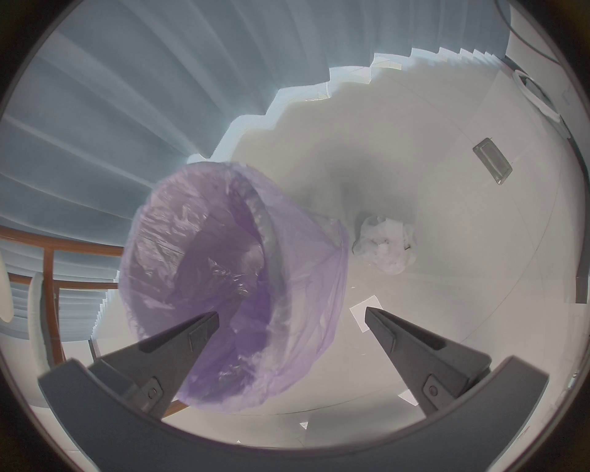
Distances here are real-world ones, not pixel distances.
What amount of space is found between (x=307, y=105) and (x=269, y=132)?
0.137 metres

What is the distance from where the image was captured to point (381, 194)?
0.956 feet

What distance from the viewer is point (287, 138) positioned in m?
0.371

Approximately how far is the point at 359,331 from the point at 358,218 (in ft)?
0.707

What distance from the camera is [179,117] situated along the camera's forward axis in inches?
11.05

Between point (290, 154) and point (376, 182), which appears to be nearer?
point (376, 182)

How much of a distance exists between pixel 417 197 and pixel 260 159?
14.74 inches

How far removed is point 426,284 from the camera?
22.6 cm

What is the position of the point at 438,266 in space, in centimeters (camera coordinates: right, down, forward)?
(26.3, 5.4, 22.3)

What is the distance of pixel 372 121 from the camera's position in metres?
0.319

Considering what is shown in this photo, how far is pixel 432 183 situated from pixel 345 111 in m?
0.288

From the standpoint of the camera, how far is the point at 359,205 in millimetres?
303

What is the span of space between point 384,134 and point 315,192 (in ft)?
0.736

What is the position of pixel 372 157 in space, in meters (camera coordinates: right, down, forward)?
(0.175, -0.177, 0.310)

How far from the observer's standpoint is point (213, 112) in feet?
1.165

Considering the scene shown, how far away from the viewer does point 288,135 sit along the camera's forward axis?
0.371 metres

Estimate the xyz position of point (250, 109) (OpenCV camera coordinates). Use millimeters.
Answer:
(-132, -385, 395)

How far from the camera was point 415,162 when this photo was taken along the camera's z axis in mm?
272

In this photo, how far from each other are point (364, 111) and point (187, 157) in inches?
22.57

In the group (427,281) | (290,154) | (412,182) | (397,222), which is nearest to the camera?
(397,222)

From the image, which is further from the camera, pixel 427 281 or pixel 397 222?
pixel 427 281

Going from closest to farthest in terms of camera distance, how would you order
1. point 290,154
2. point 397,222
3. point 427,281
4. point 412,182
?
point 397,222, point 427,281, point 412,182, point 290,154

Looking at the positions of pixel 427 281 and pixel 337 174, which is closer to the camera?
pixel 427 281
